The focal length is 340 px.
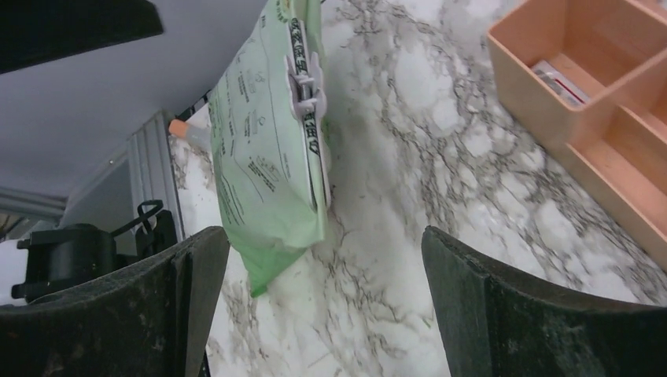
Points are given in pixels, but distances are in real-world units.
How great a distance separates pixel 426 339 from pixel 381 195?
5.19 inches

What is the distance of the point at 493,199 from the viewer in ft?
0.923

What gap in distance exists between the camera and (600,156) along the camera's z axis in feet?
0.799

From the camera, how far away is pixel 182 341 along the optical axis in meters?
0.108

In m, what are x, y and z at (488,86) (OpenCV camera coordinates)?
(0.140, -0.095, 0.311)

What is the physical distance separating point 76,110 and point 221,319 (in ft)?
1.326

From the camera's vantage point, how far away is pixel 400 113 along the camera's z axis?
1.139 ft

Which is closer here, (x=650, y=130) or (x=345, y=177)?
(x=650, y=130)

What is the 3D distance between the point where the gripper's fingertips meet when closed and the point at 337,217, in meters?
0.200

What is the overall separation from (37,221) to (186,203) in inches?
16.35

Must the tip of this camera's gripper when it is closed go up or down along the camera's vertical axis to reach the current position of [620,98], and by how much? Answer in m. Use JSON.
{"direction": "up", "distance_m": 0.073}

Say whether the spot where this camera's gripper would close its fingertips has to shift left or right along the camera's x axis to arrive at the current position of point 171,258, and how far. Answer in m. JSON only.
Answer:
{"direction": "left", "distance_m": 0.045}

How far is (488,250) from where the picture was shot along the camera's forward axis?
0.891ft

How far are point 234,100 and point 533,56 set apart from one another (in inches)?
10.06

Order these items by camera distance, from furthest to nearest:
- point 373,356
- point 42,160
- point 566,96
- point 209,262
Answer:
point 42,160
point 373,356
point 566,96
point 209,262

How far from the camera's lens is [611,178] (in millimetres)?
237

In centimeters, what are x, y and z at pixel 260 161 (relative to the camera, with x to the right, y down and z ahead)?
(-5.7, -2.2, 26.2)

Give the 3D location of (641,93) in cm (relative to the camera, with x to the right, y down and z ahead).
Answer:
(18.1, -5.8, 20.0)

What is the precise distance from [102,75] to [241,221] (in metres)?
0.382

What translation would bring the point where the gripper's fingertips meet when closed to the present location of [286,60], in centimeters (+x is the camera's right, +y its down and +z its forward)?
(-2.8, -10.9, 8.6)

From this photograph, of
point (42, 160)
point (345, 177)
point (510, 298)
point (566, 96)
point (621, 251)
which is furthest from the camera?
point (42, 160)

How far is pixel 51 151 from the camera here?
0.561 metres

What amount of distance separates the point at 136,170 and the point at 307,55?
44.1 cm

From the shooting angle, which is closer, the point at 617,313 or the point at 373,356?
the point at 617,313

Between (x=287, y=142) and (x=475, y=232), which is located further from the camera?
(x=475, y=232)

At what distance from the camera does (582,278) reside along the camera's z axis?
0.779 ft

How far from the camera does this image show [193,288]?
0.115 m
